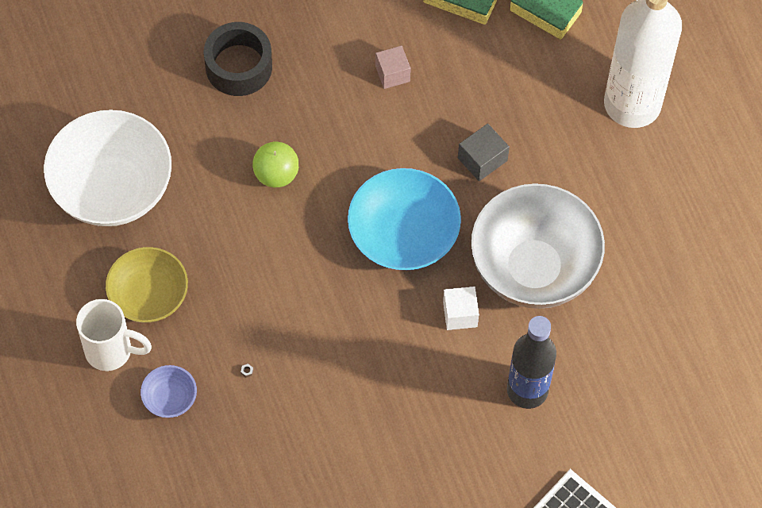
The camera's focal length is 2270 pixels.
The camera is separated from the bowl at pixel 108,167 by 339 cm.
The depth at the bottle at pixel 642,62 is 326 cm.
The block at pixel 483,152 sits 336 cm from the camera.
The spot at 252,74 sits 341 cm from the camera.
Judging by eye, the spot at 121,157 is 340 cm from the camera.
